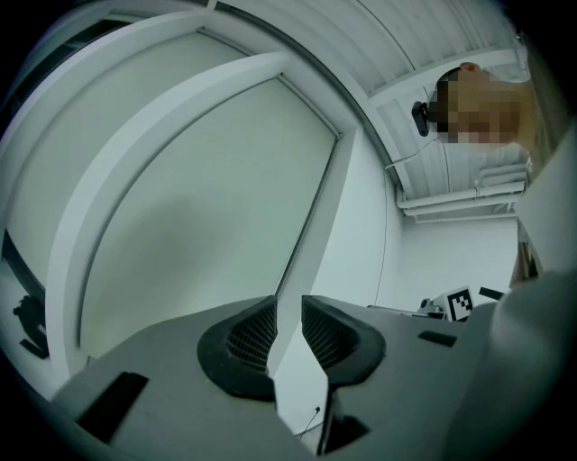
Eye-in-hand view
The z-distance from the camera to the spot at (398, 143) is 110 cm.
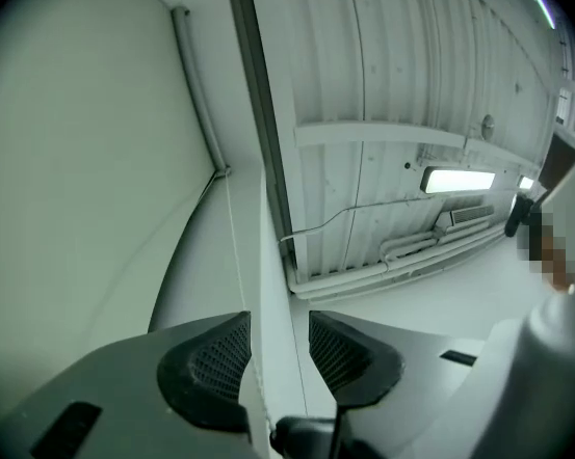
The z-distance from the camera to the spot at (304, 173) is 109 cm.
